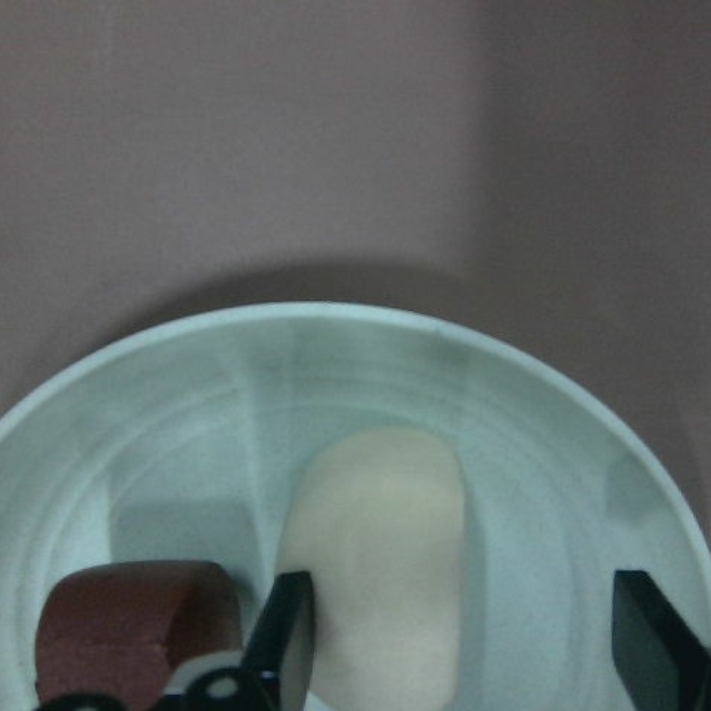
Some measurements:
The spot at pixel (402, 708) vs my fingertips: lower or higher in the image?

lower

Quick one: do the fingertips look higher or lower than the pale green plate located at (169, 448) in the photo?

lower

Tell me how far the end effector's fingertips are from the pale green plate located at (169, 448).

around 81 millimeters

